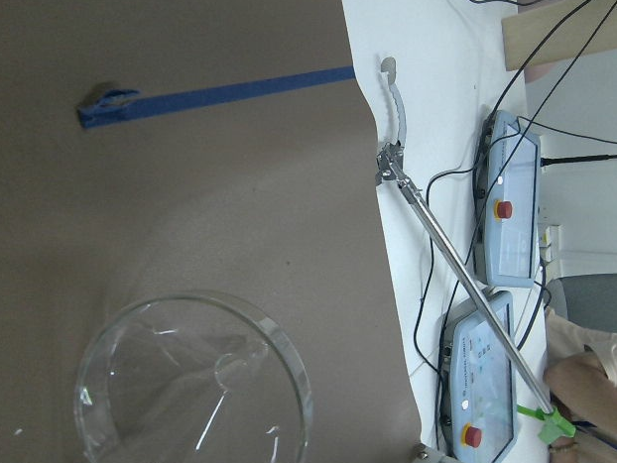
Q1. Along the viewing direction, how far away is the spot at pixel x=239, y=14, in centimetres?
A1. 29.0cm

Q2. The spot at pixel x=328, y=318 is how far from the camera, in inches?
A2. 14.1in

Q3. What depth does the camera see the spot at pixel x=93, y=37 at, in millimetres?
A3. 227mm

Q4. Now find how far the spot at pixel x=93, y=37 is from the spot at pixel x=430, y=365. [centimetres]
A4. 66.0cm

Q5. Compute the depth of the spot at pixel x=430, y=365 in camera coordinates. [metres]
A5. 0.729m

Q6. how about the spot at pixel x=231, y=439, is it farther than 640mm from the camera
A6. no

